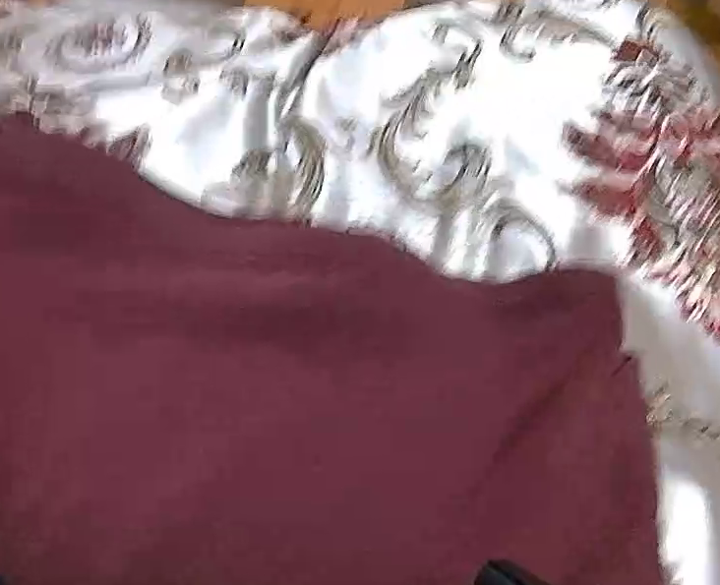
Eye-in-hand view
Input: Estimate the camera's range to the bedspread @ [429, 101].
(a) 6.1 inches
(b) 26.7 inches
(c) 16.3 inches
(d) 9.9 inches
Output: c
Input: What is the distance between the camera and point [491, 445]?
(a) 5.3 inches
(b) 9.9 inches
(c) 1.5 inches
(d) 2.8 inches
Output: b
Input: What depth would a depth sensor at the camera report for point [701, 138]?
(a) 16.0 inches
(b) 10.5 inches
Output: a
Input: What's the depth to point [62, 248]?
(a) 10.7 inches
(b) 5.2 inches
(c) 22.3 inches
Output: a
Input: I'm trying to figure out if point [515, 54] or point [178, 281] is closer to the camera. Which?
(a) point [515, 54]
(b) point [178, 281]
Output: b
